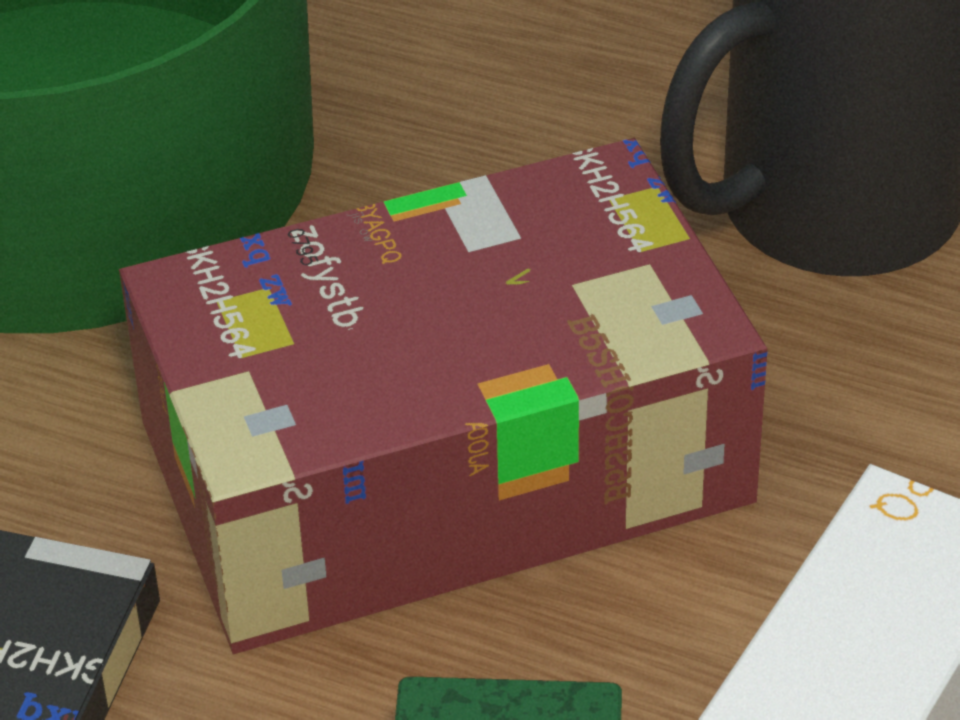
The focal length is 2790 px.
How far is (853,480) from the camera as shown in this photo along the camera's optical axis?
807mm

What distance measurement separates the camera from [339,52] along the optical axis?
3.130ft

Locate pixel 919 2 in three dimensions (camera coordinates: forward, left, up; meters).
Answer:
(0.796, -0.125, 0.102)

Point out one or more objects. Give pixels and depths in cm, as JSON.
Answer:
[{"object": "box", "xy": [443, 390], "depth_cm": 74.8}]

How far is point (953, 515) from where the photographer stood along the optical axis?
1.808ft

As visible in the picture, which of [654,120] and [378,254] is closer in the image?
[378,254]

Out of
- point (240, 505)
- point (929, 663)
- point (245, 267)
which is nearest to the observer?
point (929, 663)

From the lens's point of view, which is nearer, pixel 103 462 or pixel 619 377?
pixel 619 377

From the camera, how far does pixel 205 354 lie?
0.76m

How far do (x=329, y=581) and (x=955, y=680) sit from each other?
265 mm

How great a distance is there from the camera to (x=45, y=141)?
803 millimetres

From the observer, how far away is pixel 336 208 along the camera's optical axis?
0.90m

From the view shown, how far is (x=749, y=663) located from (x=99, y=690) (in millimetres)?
267

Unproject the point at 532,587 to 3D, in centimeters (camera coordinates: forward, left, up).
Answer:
(78.1, -1.5, -6.4)

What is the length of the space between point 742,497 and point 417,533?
0.329 ft

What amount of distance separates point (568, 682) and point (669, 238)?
0.14 metres

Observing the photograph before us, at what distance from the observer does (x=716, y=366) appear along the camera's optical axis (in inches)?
29.73

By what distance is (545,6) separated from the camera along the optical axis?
3.182 ft
